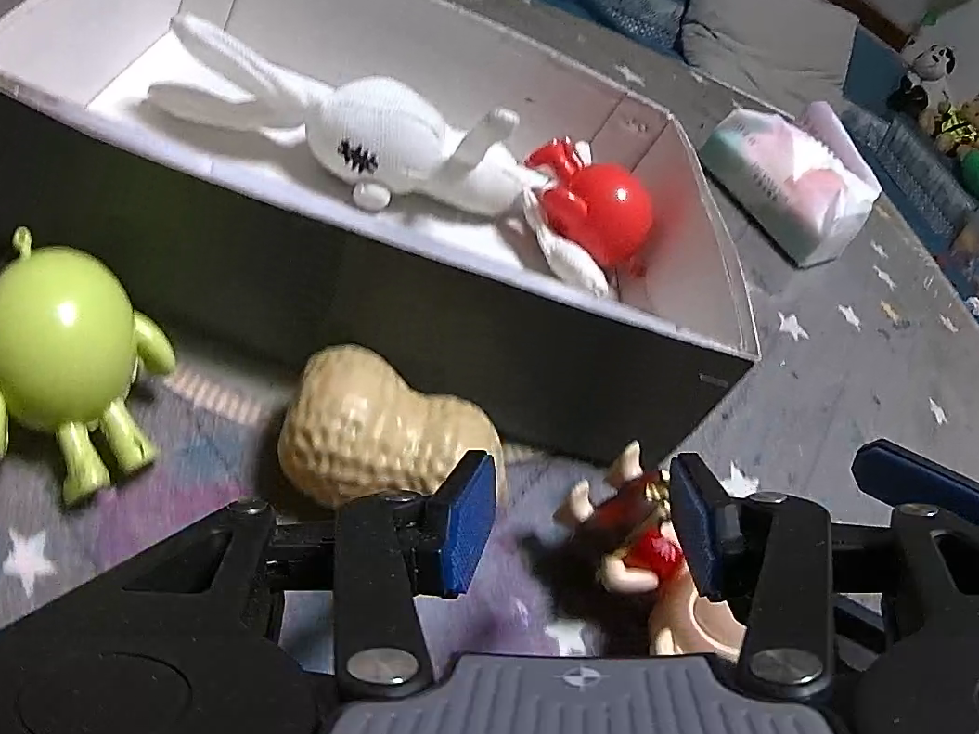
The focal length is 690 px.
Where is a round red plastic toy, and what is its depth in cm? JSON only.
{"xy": [598, 208], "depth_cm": 30.7}
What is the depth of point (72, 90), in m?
0.218
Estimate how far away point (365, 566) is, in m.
0.082
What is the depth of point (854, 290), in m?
0.517
